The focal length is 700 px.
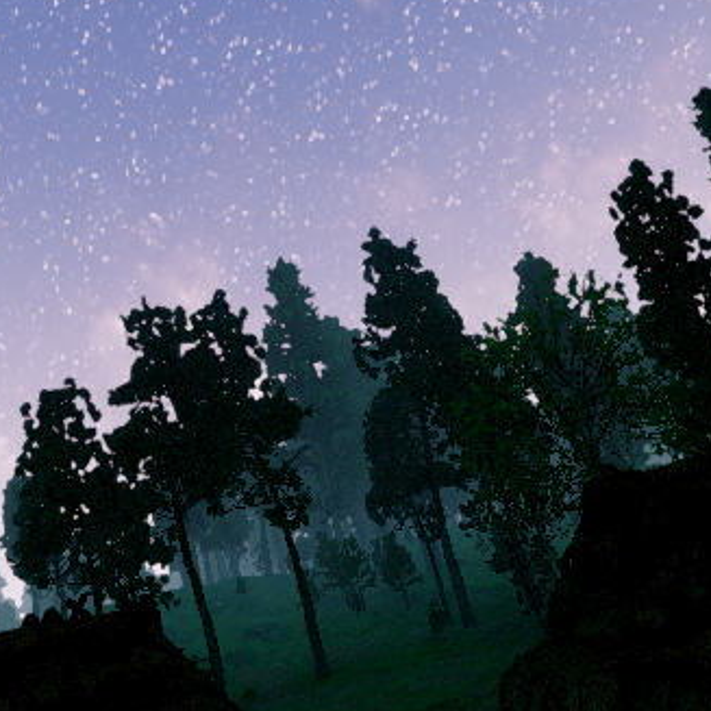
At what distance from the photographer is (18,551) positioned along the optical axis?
179 ft

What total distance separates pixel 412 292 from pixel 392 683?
3942 centimetres

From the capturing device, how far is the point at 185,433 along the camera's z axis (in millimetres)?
64199

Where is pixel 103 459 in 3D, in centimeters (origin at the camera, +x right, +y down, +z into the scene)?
(-2065, 855, 5700)

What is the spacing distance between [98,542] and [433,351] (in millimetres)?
38877

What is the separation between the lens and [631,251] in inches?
1703

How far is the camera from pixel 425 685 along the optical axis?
139 feet

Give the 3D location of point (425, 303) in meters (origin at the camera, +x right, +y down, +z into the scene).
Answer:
(7.58, -5.70, 76.14)

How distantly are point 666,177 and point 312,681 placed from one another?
48.2 metres

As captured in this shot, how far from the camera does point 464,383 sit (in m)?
68.1

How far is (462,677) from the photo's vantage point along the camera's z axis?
4180 cm

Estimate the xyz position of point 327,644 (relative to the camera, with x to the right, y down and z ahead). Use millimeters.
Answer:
(-3071, 31083, 74992)

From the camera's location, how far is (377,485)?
7529 cm

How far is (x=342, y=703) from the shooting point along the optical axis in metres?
45.0

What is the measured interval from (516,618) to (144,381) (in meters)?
41.0

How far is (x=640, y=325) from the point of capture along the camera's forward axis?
41.5m

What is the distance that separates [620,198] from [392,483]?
3790 cm
